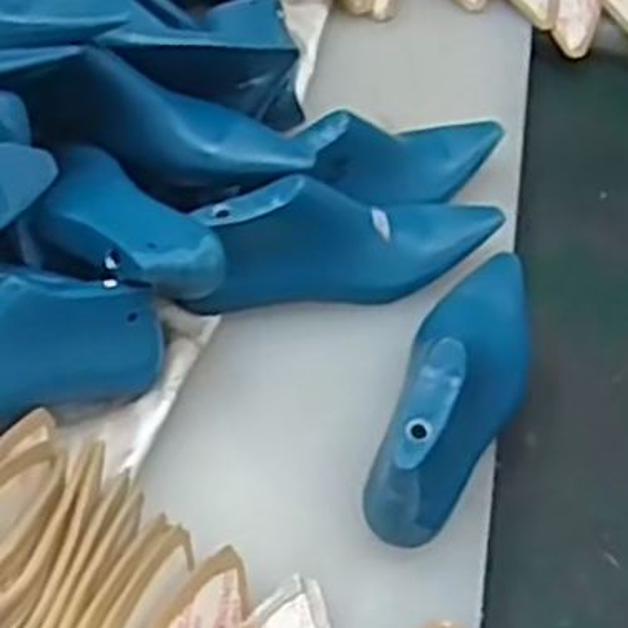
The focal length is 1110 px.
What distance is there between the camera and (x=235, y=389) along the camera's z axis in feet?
2.561

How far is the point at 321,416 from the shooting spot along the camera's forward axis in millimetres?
776

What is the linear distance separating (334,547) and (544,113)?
0.667m

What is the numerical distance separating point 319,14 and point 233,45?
0.333 metres

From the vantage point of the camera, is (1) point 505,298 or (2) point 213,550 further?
(1) point 505,298

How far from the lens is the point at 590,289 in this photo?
1.002 metres

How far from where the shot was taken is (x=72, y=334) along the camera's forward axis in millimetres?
748

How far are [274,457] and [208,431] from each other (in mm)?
48

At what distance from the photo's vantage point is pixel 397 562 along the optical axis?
2.330 feet

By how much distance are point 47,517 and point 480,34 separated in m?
0.871

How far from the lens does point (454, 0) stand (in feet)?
4.400

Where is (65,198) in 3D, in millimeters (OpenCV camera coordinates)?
(-181, -84, 811)

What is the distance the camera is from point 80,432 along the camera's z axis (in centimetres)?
76.2

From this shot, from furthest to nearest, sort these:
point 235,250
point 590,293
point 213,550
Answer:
point 590,293
point 235,250
point 213,550

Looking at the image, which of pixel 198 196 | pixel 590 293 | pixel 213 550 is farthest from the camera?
pixel 590 293

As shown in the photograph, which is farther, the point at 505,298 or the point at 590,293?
the point at 590,293

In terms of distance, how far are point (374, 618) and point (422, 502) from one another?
0.075 metres

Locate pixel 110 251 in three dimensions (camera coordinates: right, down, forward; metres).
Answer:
(-0.140, -0.043, 0.765)

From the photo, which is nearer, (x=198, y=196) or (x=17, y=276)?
(x=17, y=276)

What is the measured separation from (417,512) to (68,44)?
42.4 centimetres

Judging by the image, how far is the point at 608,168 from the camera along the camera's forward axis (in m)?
1.173

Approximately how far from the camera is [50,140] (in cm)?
87.3

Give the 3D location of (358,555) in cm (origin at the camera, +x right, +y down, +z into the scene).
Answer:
(2.8, 15.2, 71.3)
